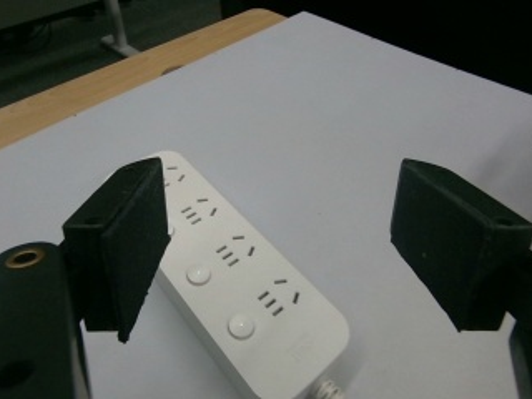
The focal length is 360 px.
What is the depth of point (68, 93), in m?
0.427
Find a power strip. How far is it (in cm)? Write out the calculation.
Pixel: (271, 328)
Edge pixels: (194, 330), (275, 249)
Size in pixels = sqrt((275 - 194)**2 + (330 - 249)**2) = 115 px
Real size ~ 7.1 cm
Distance = focal length * real size / size in pixels = 360 * 7.1 / 115 = 22.2 cm
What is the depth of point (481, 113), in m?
0.403
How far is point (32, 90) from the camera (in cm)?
149.7
